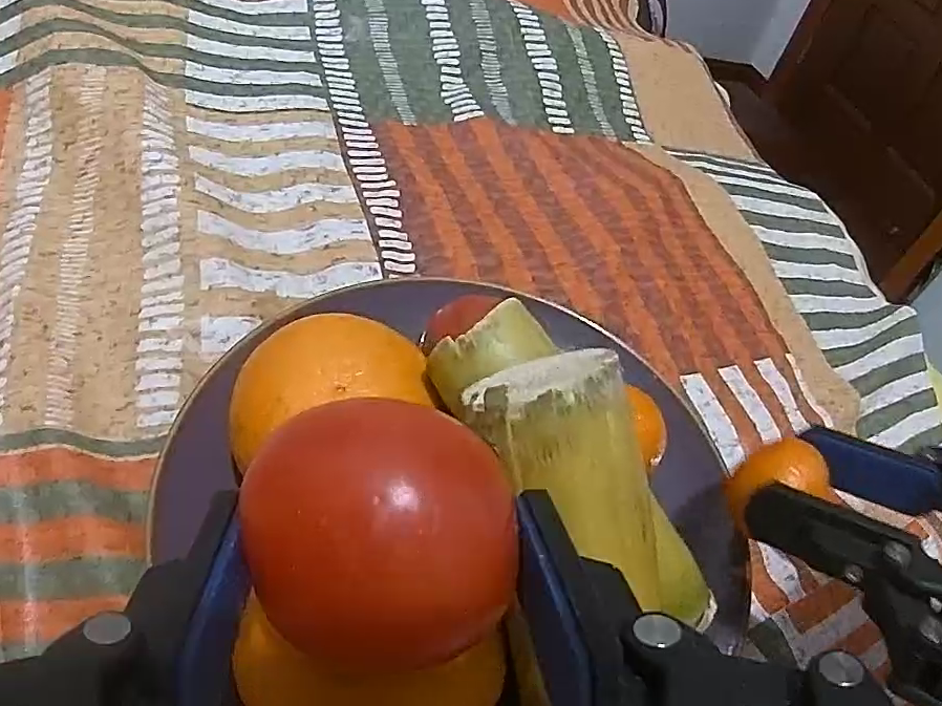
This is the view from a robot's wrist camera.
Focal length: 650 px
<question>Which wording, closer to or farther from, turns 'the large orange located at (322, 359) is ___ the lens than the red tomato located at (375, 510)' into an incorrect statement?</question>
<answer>closer to</answer>
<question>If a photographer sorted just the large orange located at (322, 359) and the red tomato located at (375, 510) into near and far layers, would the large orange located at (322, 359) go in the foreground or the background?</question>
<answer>the background</answer>
